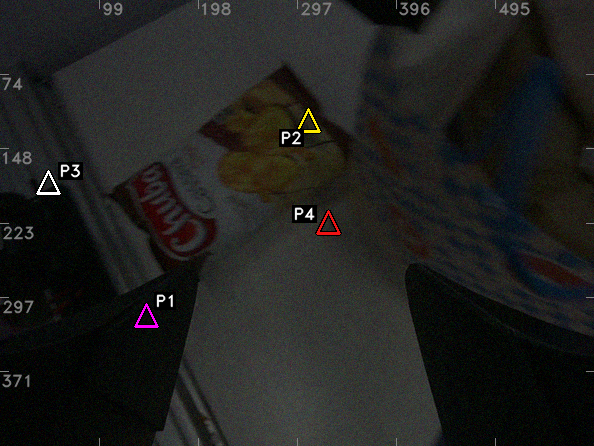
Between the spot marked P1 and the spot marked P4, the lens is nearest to the spot marked P1.
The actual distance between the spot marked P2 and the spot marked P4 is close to 12.2 centimeters.
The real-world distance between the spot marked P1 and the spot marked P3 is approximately 47.3 centimeters.
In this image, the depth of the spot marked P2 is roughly 41.0 centimeters.
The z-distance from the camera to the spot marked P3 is 46.9 centimeters.
